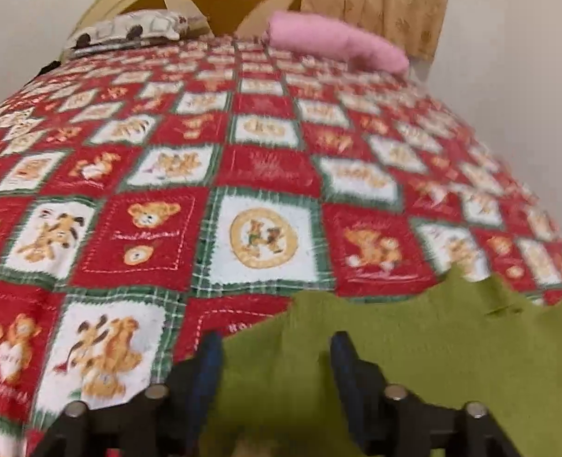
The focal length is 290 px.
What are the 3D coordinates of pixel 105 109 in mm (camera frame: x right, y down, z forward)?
(-282, -206, 374)

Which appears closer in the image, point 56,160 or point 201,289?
point 201,289

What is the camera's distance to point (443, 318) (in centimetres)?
17.2

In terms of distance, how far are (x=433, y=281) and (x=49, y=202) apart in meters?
0.347

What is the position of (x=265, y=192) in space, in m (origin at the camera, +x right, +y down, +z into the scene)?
(-0.013, -0.031, 0.238)

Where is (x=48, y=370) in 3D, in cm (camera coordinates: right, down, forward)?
(-13.6, 7.6, 10.7)

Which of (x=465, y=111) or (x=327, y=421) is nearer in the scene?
(x=327, y=421)

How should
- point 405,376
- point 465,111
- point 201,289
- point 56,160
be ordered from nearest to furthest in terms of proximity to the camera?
point 405,376
point 201,289
point 56,160
point 465,111

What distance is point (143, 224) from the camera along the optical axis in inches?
7.74

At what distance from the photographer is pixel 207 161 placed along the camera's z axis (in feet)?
0.888

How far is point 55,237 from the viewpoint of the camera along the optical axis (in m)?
0.176

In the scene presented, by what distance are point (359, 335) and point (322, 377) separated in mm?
43

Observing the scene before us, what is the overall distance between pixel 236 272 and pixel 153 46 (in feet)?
3.621

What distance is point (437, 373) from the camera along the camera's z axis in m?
0.137

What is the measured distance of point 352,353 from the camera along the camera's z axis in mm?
95

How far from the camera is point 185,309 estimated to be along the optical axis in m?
0.155

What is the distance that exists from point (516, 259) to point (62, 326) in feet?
1.463

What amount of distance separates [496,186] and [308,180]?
0.386 m

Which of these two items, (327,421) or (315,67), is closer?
(327,421)

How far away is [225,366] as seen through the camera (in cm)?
12.5

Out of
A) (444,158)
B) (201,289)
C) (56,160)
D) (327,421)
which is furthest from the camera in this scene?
(444,158)

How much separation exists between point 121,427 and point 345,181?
0.262m

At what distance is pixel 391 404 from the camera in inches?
2.54
